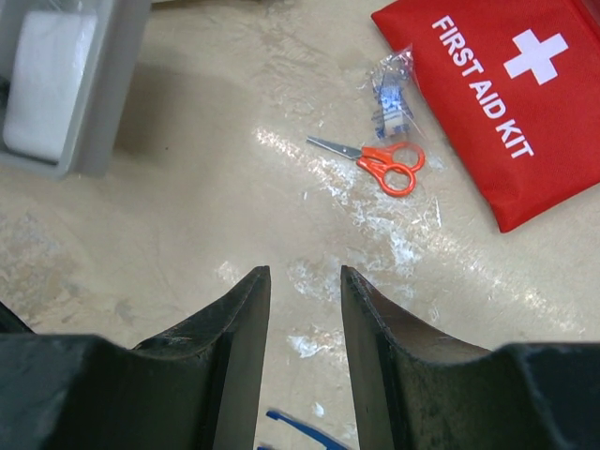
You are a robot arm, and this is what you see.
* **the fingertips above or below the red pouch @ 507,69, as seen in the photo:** below
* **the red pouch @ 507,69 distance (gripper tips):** 20.2 cm
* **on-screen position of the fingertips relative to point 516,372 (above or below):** above
